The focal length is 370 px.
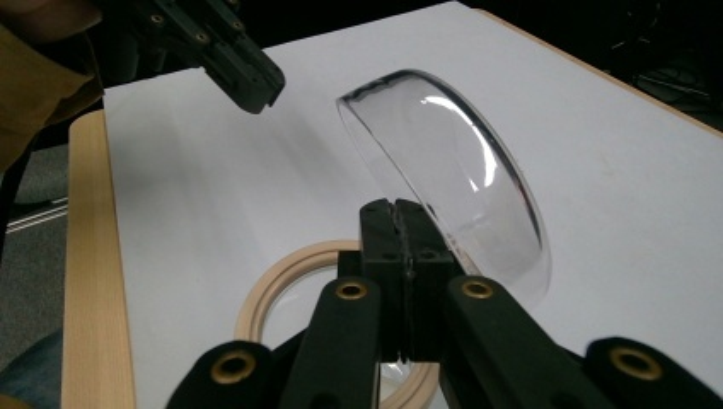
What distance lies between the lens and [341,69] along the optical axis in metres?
0.435

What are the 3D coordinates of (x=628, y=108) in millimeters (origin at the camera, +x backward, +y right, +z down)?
(-371, 270, -97)

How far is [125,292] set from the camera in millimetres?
252

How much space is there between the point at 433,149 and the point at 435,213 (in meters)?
0.018

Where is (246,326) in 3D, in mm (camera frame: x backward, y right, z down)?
(-138, -43, 46)

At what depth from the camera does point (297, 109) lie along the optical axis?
0.384 metres

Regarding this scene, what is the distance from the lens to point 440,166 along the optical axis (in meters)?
0.100

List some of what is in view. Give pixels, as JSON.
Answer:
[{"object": "clear domed lid", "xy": [461, 162]}]

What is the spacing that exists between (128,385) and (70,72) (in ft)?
0.698

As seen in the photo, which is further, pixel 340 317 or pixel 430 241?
pixel 430 241

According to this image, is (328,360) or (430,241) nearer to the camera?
(328,360)

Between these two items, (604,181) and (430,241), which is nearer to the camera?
(430,241)

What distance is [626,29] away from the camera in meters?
1.495

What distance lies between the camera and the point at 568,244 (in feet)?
0.874

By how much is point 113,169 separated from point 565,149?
408 mm

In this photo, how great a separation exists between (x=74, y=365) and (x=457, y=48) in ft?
1.567

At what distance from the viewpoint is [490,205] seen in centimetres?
10.0

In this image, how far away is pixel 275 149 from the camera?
345 millimetres
